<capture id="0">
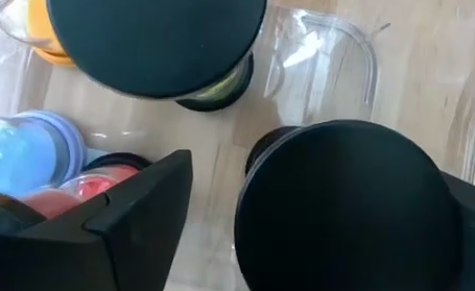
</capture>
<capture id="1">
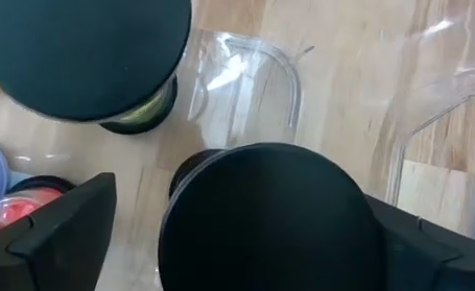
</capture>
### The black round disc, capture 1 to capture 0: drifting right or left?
right

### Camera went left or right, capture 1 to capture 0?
left

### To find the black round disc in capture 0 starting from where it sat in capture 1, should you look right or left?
right

